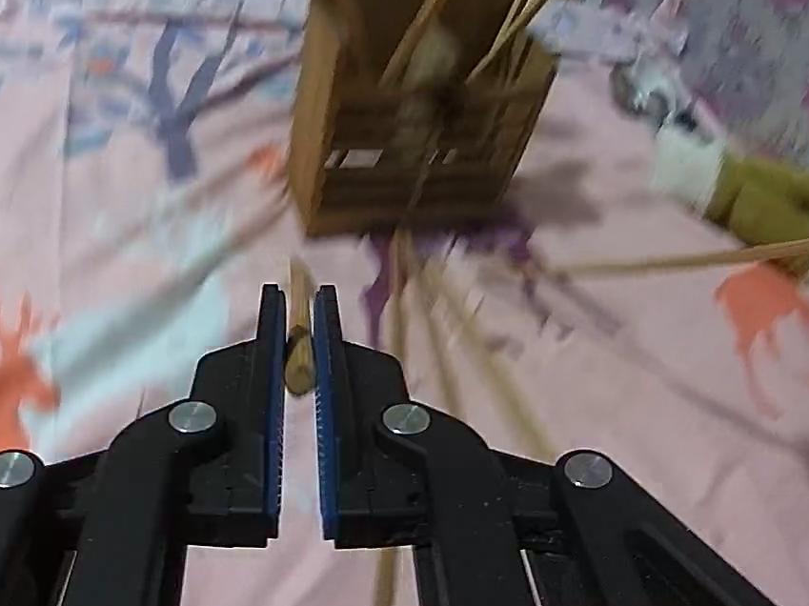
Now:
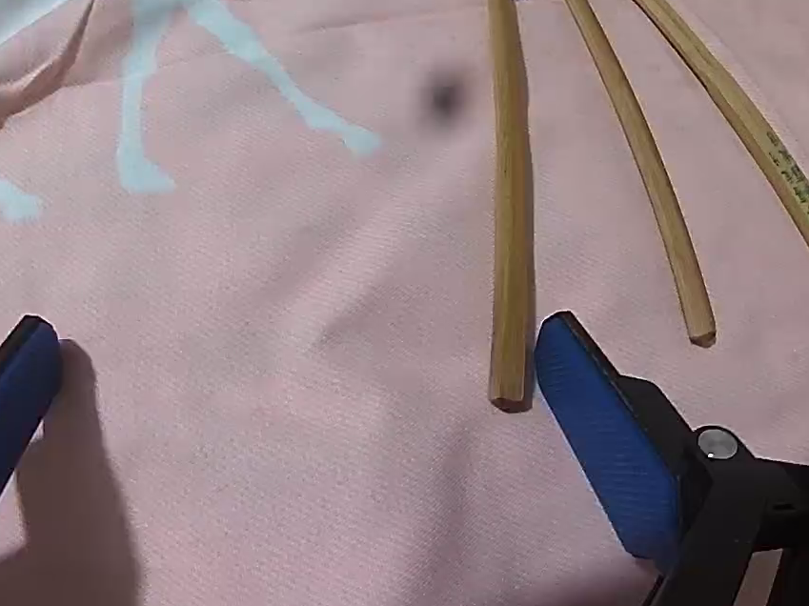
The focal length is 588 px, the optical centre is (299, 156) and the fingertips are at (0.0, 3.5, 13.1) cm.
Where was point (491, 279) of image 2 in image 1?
[373, 576]
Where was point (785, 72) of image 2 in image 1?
[598, 418]
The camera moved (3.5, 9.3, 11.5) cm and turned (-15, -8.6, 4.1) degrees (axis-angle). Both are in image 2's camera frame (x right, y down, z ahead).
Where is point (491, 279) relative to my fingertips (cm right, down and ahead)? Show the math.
Same point in image 1: (373, 576)
Lens distortion: too large to triangulate
Estimated depth ≈ 12.0 cm
Right of the camera ≈ 4.1 cm
Down from the camera ≈ 2.6 cm
From the fingertips = (right, down, depth) - fingertips = (4.1, 2.6, 12.0) - (0.0, 3.5, 13.1) = (4.1, -0.9, -1.1) cm
Between the fingers? maybe
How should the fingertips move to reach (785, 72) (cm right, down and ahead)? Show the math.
Same point in image 1: (598, 418)
Lens distortion: too large to triangulate
Estimated depth ≈ 16.0 cm
Right of the camera ≈ 18.0 cm
Down from the camera ≈ -3.1 cm
From the fingertips = (right, down, depth) - fingertips = (18.0, -3.1, 16.0) - (0.0, 3.5, 13.1) = (18.0, -6.6, 2.9) cm
Between the fingers? no
